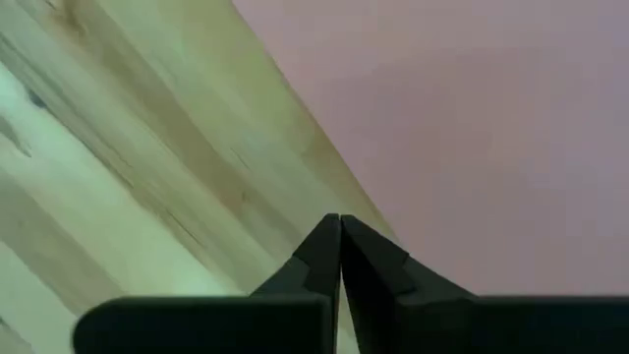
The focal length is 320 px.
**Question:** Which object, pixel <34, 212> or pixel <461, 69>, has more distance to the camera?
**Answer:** Pixel <34, 212>.

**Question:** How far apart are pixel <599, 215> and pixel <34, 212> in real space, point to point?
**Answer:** 27.9 centimetres.

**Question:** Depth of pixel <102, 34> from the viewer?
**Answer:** 14.9 centimetres.

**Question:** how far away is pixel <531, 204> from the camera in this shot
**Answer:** 12.3 centimetres.

